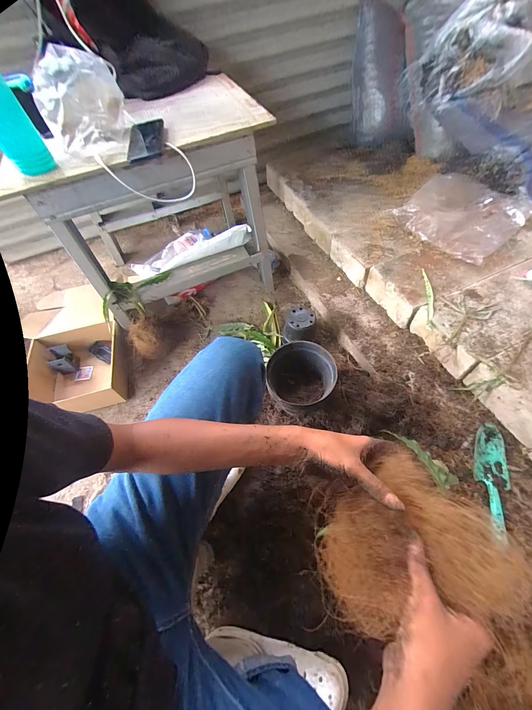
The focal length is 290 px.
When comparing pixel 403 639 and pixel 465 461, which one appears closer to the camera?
pixel 403 639

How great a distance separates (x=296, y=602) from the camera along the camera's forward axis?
595 mm

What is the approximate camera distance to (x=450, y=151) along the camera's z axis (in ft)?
3.577

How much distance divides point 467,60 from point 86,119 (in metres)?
1.110

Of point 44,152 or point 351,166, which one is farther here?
point 351,166

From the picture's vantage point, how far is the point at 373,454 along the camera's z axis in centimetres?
37.8

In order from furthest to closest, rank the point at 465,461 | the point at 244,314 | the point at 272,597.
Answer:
the point at 244,314 → the point at 465,461 → the point at 272,597

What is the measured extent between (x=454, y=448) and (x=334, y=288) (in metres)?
0.607

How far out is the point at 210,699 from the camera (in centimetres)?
34.3

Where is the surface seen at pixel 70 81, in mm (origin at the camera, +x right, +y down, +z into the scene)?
(-334, -467, 491)

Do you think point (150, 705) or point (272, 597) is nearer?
point (150, 705)

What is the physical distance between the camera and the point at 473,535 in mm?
290

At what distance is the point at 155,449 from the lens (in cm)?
38.8

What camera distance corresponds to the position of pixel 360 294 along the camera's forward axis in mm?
994

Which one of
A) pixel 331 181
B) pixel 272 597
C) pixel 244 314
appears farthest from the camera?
pixel 331 181

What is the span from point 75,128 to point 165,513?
71.5cm

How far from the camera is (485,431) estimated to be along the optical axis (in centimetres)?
69.0

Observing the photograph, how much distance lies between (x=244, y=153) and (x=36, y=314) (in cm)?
92.8

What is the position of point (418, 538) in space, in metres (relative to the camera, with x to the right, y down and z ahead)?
(0.173, 0.209, 0.327)

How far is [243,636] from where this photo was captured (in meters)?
0.567

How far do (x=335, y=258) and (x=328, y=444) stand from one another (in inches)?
34.49

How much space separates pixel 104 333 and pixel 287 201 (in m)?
0.968

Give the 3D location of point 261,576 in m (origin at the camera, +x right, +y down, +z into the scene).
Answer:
(-0.009, 0.485, 0.630)
